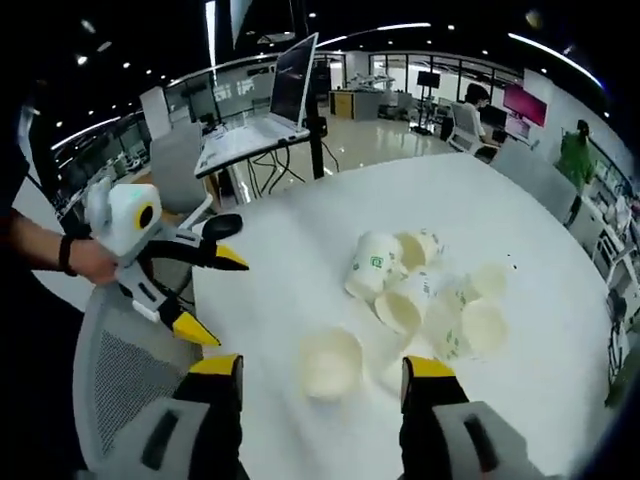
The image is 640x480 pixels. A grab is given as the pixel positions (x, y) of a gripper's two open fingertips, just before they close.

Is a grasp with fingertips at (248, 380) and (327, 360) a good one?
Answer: No

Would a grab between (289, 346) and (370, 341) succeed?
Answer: Yes

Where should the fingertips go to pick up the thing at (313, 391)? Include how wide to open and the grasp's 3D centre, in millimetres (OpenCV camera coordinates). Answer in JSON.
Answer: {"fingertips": [[293, 370], [370, 363]], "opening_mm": 79, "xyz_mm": [11, 112, 193]}

